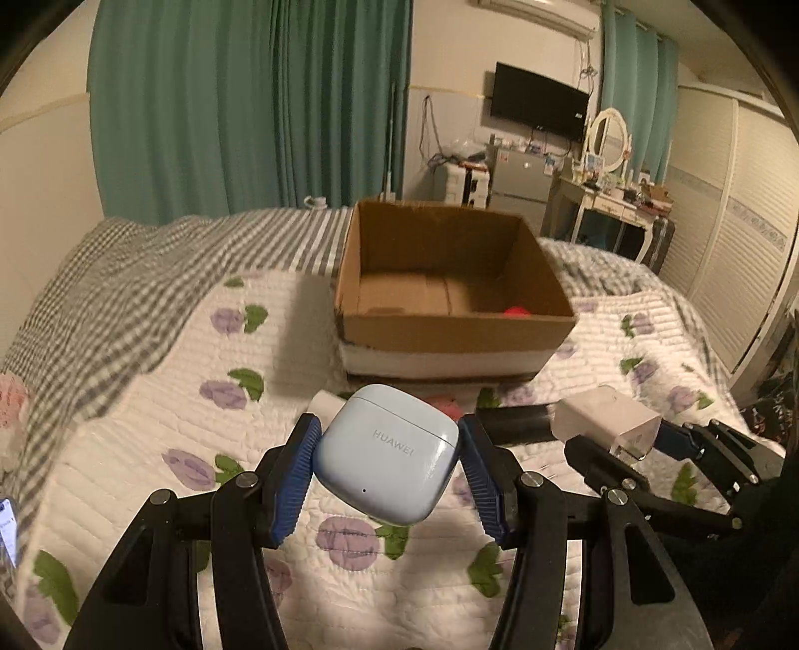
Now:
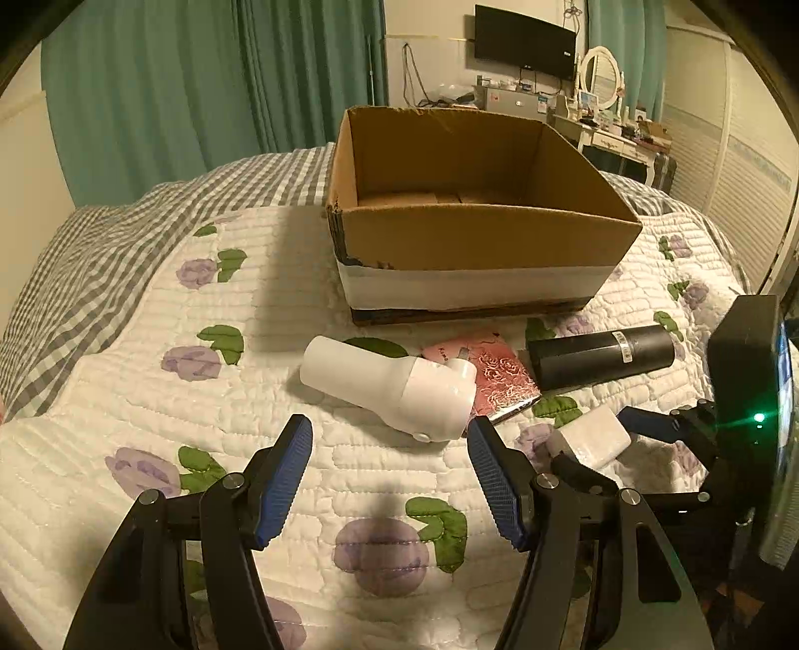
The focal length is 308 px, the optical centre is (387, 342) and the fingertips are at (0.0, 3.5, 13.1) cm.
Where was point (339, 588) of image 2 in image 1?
[317, 560]
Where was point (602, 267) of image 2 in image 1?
[546, 352]
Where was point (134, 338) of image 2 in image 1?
[175, 367]
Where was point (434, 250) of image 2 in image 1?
[409, 341]
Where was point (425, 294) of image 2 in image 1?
[401, 367]
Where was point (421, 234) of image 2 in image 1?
[401, 332]
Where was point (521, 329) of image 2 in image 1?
[474, 396]
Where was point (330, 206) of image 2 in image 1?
[335, 306]
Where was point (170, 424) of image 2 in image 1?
[208, 437]
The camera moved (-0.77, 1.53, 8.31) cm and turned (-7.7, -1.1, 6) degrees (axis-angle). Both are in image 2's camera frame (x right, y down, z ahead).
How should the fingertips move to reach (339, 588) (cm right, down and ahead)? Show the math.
Same point in image 1: (317, 560)
Lens distortion: large, but it mostly cancels out here
Corrected for the turn = (317, 560) rotated by (7.7, 1.1, -6) degrees = (348, 508)
Parallax in y = 508 - 588 = -80 px
Pixels from centre = 508 - 342 = 166 px
Depth = (focal length · move down - pixels from centre · move ahead) / parallax = (308 · 1.53 - 166 · 8.31) / (-80) = (471.24 - 1379.46) / (-80) = -908.22 / (-80) = 11.4 cm
Right of the camera ≈ -2.3 cm
Down from the camera ≈ 12.1 cm
From the fingertips = (right, down, depth) - fingertips = (-2.3, 12.1, 11.4) - (0.0, 3.5, 13.1) = (-2.3, 8.6, -1.7) cm
Between the fingers? no
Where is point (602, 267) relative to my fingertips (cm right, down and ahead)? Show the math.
Same point in image 1: (546, 352)
Lens distortion: too large to triangulate
Depth by eye ≈ 18.8 cm
Right of the camera ≈ 16.4 cm
Down from the camera ≈ -5.7 cm
From the fingertips = (right, down, depth) - fingertips = (16.4, -5.7, 18.8) - (0.0, 3.5, 13.1) = (16.4, -9.2, 5.7) cm
Between the fingers? no
